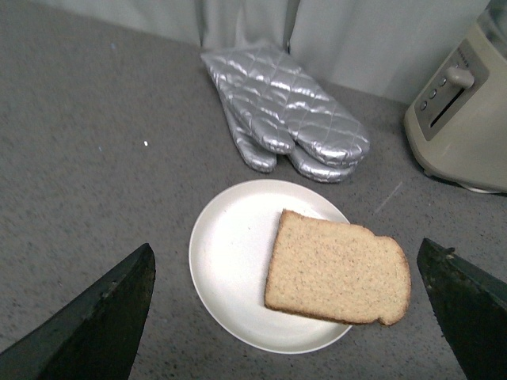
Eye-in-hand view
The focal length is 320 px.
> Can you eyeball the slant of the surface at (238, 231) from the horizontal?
2°.
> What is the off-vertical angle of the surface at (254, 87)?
84°.
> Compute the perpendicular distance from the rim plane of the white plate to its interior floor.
1.5 centimeters.
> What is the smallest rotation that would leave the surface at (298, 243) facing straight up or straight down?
9°.
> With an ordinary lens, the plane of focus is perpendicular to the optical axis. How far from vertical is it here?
50°.
